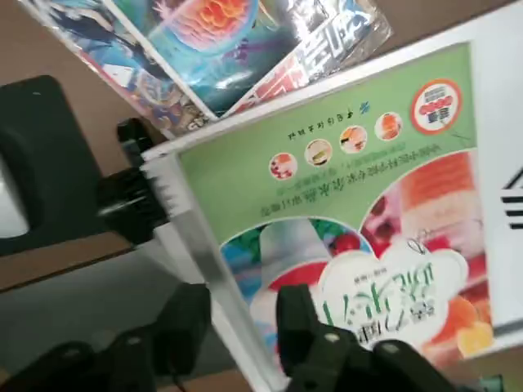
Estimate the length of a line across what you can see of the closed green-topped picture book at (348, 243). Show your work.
Physical span ≈ 16.8 cm
Endpoints: (239, 285), (478, 193)
Apparent span = sqrt((478 - 239)^2 + (285 - 193)^2) = 256 px
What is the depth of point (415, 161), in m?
0.192
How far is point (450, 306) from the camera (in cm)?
23.9
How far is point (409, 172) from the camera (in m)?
0.194
